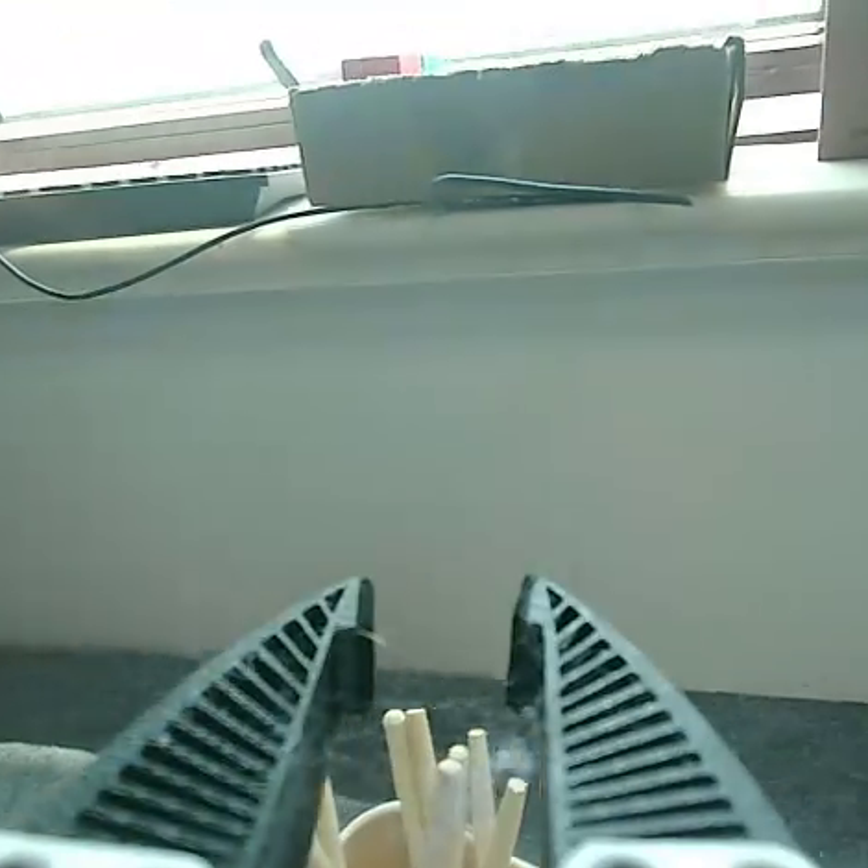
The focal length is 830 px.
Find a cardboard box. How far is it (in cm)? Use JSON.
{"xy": [647, 120], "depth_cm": 31.3}
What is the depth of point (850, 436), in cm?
37.4
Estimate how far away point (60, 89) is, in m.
0.81
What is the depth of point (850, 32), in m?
0.34
